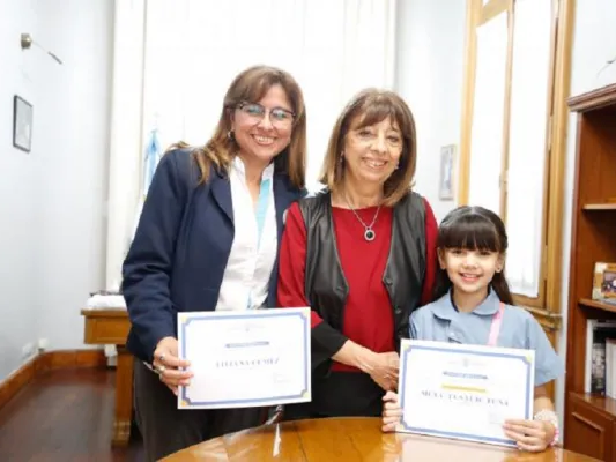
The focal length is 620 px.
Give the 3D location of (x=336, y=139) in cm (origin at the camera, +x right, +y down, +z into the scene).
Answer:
(7, -24, 160)

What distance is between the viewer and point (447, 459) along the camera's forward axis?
1.20m

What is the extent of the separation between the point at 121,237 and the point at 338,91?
2210 millimetres

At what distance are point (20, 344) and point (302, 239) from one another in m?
3.68

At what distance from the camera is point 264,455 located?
1.23m

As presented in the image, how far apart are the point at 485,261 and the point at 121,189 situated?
4.06 metres

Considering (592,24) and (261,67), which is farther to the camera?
(592,24)

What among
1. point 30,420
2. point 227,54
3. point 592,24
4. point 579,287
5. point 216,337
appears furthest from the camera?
point 227,54

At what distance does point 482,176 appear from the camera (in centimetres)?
422

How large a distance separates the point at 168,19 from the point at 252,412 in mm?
4321

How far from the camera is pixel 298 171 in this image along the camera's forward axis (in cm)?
172

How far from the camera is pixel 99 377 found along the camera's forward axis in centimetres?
481

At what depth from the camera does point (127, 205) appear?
509 centimetres

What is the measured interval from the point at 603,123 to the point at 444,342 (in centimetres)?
148

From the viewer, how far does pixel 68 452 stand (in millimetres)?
3230

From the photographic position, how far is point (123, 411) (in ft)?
11.2

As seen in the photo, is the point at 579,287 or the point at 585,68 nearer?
the point at 579,287

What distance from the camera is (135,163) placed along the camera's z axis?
5.14 metres

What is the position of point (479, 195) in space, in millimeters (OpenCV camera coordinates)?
(1194, -246, 4284)

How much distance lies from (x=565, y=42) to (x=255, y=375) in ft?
8.58

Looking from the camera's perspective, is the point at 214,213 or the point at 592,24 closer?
the point at 214,213

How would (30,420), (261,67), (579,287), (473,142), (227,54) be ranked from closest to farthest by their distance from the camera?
1. (261,67)
2. (579,287)
3. (30,420)
4. (473,142)
5. (227,54)

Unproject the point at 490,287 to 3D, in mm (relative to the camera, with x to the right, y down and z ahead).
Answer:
(475, 146, 1595)
